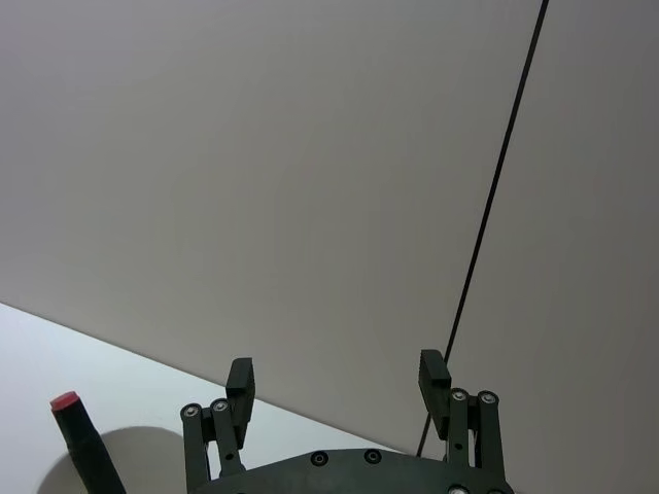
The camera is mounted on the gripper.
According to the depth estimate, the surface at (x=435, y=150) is 40.5 cm from the camera.
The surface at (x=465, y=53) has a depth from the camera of 37.7 cm.
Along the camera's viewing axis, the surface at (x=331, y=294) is 47.6 cm out.
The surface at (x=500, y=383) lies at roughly 44.0 cm from the camera.
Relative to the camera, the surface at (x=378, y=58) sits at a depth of 40.0 cm.
